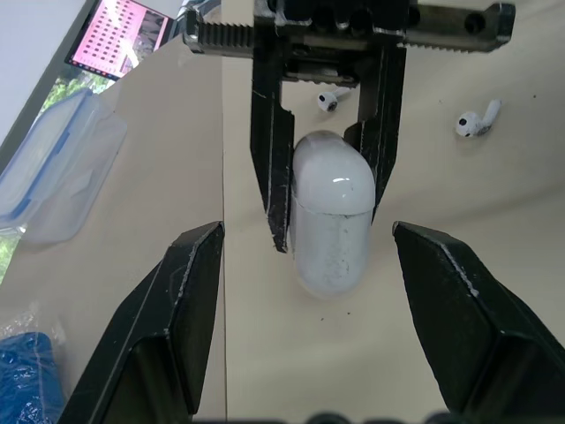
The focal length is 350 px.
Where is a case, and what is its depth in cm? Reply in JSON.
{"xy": [328, 221], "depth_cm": 9.9}
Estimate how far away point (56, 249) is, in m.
0.421
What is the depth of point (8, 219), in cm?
36.7
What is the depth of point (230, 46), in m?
0.116
